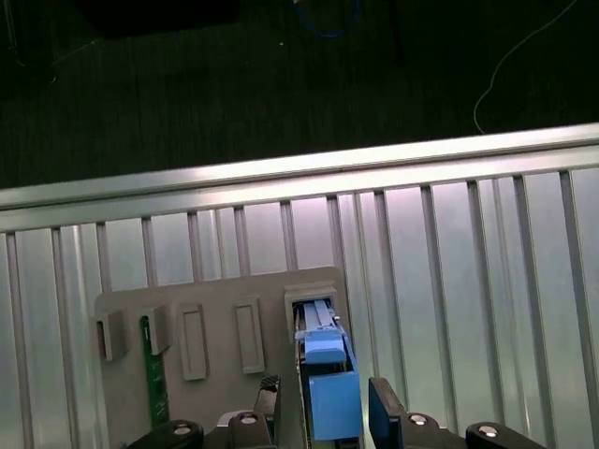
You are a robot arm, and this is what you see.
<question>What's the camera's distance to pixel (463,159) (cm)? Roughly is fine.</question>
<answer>31 centimeters</answer>
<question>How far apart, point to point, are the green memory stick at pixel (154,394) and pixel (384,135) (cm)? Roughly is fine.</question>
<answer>99 centimeters</answer>
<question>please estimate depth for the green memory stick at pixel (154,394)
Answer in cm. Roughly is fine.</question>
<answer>28 centimeters</answer>
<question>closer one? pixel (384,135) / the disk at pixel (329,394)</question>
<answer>the disk at pixel (329,394)</answer>
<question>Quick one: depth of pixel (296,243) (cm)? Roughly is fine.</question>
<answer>31 centimeters</answer>
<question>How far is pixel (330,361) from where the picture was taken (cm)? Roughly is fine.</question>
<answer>15 centimeters</answer>
